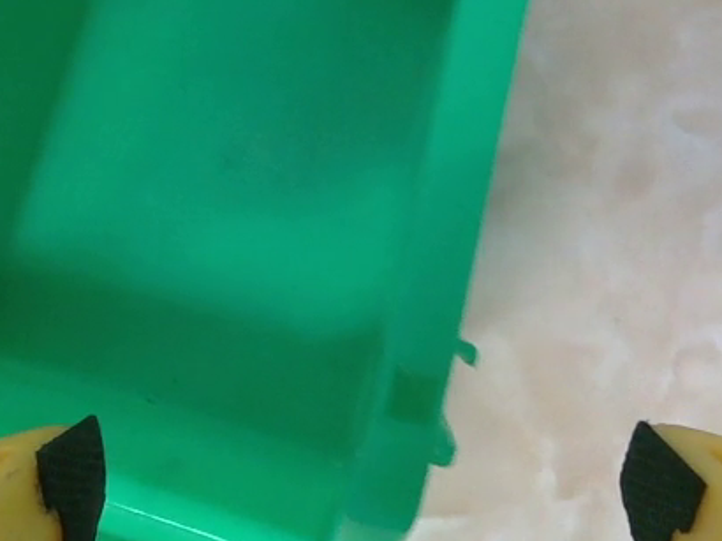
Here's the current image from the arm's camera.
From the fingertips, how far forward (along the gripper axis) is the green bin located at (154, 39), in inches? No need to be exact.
5 inches

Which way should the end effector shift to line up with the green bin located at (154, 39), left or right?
left

